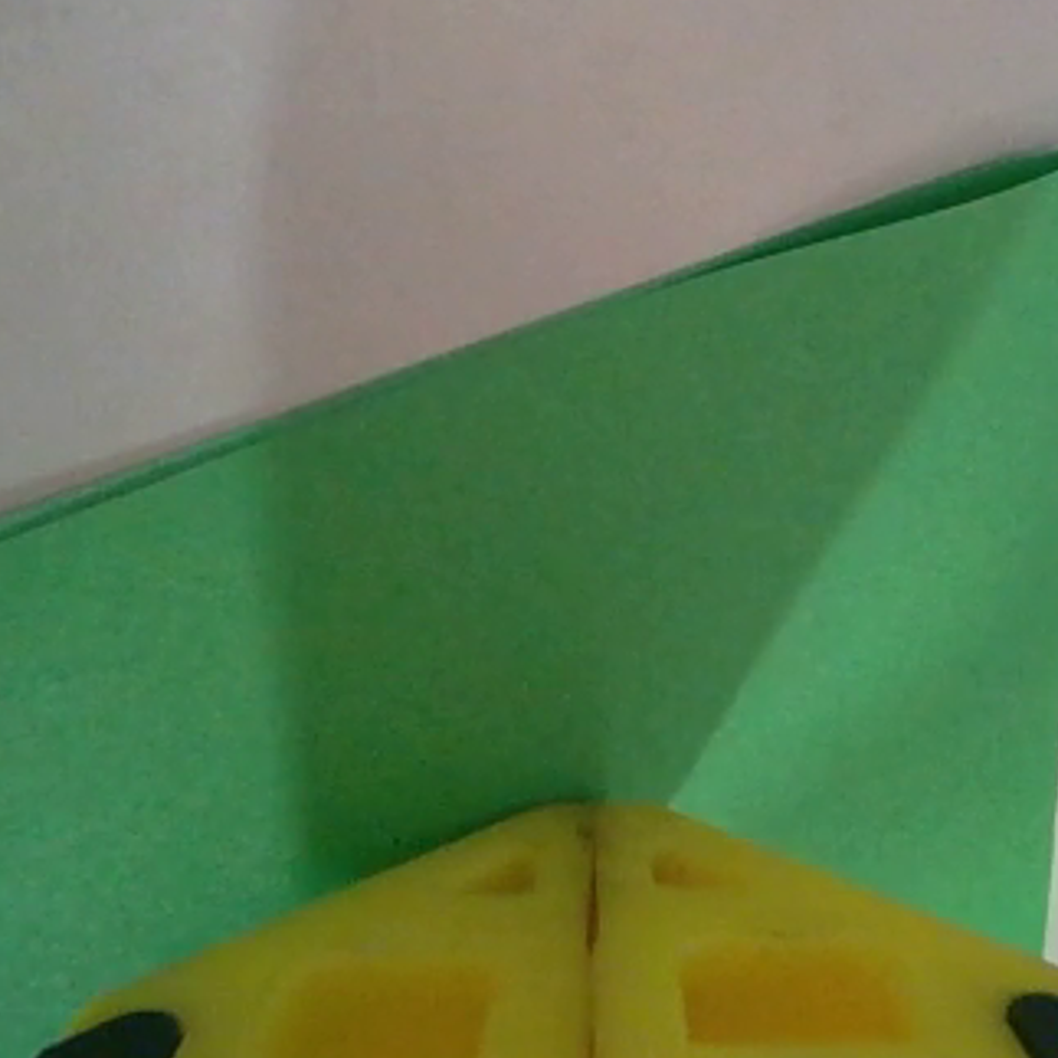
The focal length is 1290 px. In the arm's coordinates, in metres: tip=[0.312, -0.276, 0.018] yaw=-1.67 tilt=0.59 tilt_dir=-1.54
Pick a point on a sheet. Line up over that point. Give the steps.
Sheet: at (506, 591)
Where the gripper would land: (584, 862)
Error right in the picture ≈ -0.006 m
Error up in the picture ≈ 0.026 m
Picture right, in the arm's axes = (cos(yaw), sin(yaw)) = (cos(-1.67), sin(-1.67)) = (-0.099, -0.995)
Picture up, in the arm's axes = (-sin(yaw), cos(yaw)) = (0.995, -0.099)
Move = error right · picture right + error up · picture up = -0.006 · (-0.099, -0.995) + 0.026 · (0.995, -0.099) = (0.026, 0.003) m
Target = tip + move = (0.312, -0.276) + (0.026, 0.003) = (0.338, -0.273) m
Length of the move = √(0.026² + 0.003²) = 0.026 m
Already lined up (within 0.02 m)? 0.026 ≥ 0.02, so no
